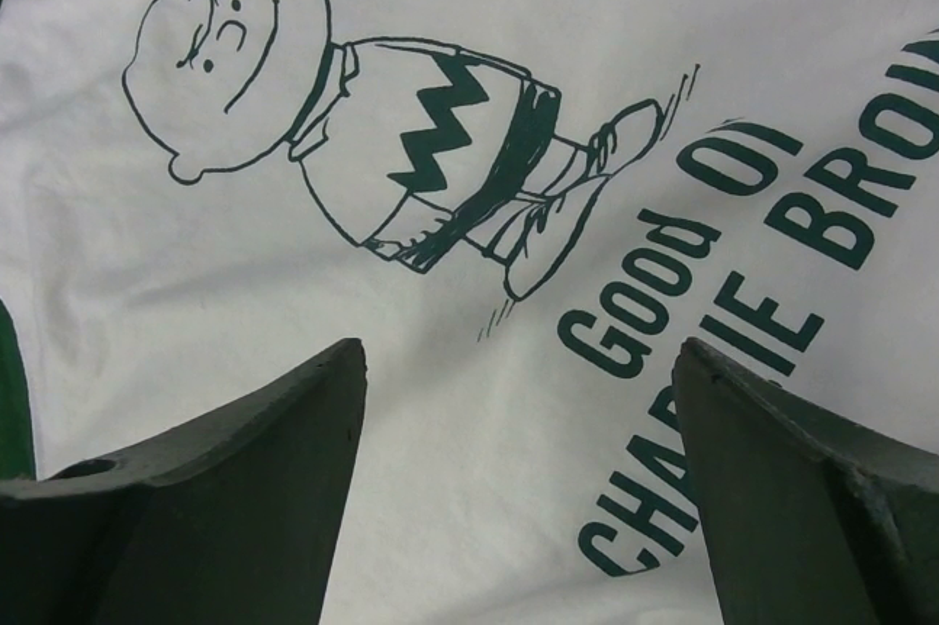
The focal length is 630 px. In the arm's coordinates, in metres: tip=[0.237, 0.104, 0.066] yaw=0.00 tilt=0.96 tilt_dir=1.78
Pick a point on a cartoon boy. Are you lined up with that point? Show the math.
Cartoon boy: at (394, 147)
Where the gripper would land, going straight down: (571, 338)
Gap right in the image ≈ -0.064 m
Gap up in the image ≈ 0.067 m
Image right, in the arm's axes = (cos(yaw), sin(yaw)) = (cos(0.00), sin(0.00)) = (1.000, 0.000)
Image up, in the arm's axes = (-sin(yaw), cos(yaw)) = (0.000, 1.000)
Move = gap right * image right + gap up * image up = -0.064 * (1.000, 0.000) + 0.067 * (0.000, 1.000) = (-0.064, 0.067) m
Target = tip + move = (0.237, 0.104) + (-0.064, 0.067) = (0.173, 0.171) m
Length of the move = sqrt((-0.064)^2 + 0.067^2) = 0.093 m
Lined up (within 0.02 m)? 0.093 >= 0.02, so no
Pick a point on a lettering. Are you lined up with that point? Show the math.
Lettering: at (729, 295)
Where the gripper would land, going straight down: (571, 338)
Gap right in the image ≈ 0.049 m
Gap up in the image ≈ 0.014 m
Image right, in the arm's axes = (cos(yaw), sin(yaw)) = (cos(0.00), sin(0.00)) = (1.000, 0.000)
Image up, in the arm's axes = (-sin(yaw), cos(yaw)) = (0.000, 1.000)
Move = gap right * image right + gap up * image up = 0.049 * (1.000, 0.000) + 0.014 * (0.000, 1.000) = (0.049, 0.014) m
Target = tip + move = (0.237, 0.104) + (0.049, 0.014) = (0.286, 0.118) m
Length of the move = sqrt(0.049^2 + 0.014^2) = 0.051 m
Lined up (within 0.02 m)? 0.051 >= 0.02, so no
